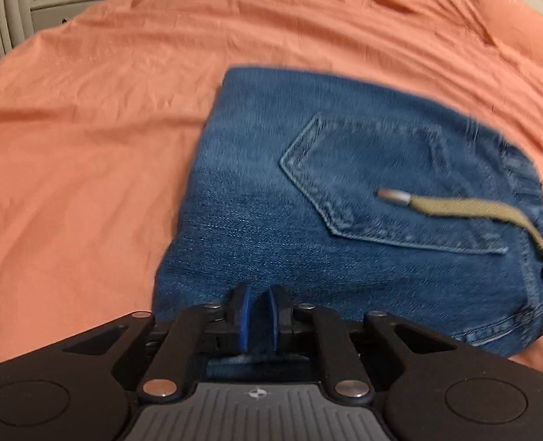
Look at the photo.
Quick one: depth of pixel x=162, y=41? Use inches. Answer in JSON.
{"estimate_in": 13.1}

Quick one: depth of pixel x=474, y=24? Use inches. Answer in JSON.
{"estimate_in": 29.6}

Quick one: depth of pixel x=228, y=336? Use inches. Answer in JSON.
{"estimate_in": 3.8}

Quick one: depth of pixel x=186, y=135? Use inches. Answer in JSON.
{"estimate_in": 9.5}

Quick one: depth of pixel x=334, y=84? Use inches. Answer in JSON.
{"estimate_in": 10.9}

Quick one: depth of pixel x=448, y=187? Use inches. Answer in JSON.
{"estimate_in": 8.5}

